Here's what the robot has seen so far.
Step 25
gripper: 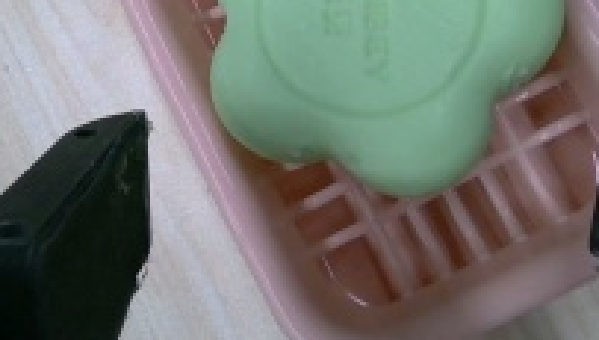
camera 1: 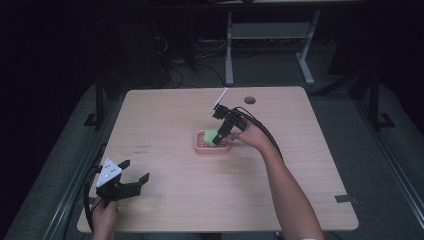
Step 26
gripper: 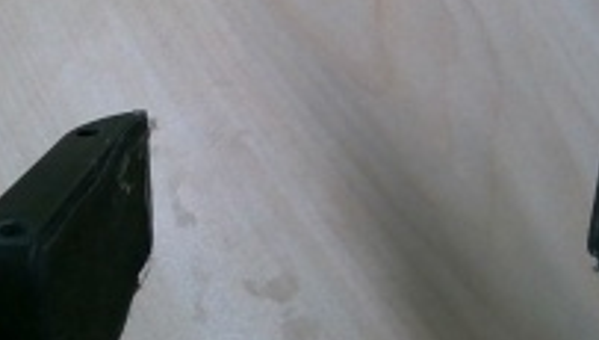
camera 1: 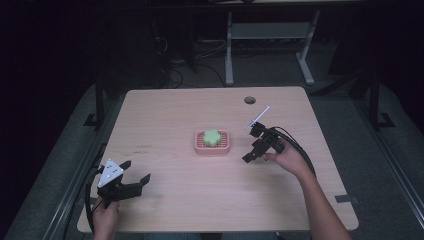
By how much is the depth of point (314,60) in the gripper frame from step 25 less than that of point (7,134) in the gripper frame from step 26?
5.9 centimetres

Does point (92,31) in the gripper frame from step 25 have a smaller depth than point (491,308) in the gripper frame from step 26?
nope

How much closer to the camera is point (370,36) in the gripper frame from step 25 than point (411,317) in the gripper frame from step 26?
3.8 centimetres

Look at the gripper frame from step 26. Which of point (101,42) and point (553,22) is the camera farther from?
point (101,42)

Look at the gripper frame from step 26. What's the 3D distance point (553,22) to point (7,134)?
13.7 centimetres

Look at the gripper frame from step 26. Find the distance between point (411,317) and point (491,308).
1.7 centimetres

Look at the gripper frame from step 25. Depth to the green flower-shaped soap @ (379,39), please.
10.6 centimetres

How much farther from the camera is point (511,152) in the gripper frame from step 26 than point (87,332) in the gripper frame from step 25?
6.4 centimetres

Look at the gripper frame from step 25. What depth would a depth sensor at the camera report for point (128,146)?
8.4 centimetres

